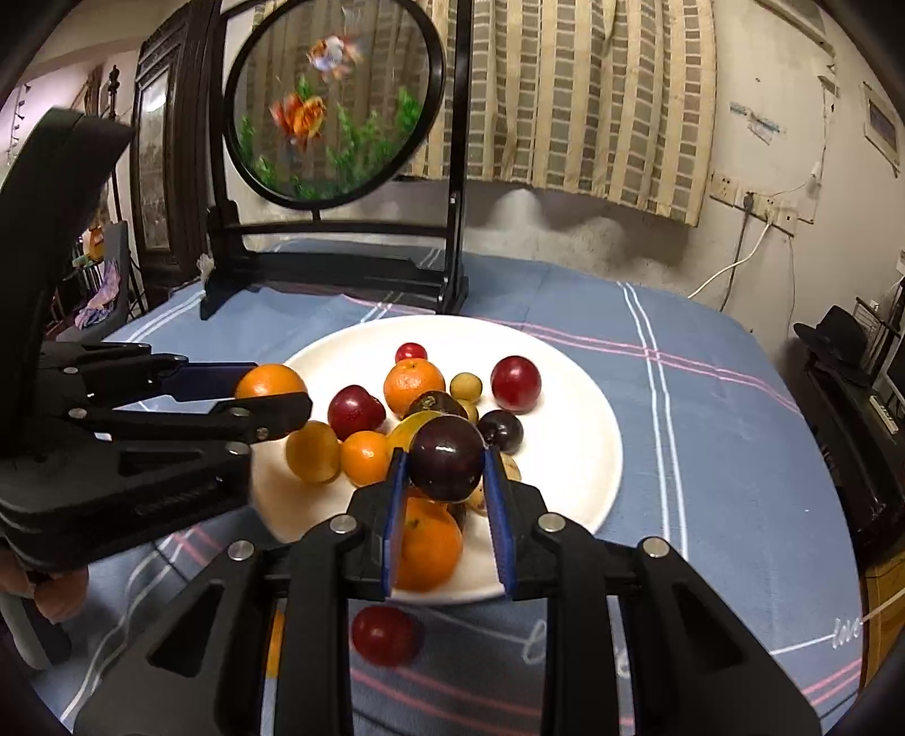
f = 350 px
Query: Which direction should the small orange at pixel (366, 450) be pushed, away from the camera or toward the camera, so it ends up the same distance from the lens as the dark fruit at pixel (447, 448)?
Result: Toward the camera
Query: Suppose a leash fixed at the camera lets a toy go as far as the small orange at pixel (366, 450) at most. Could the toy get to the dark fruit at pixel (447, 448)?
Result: Yes
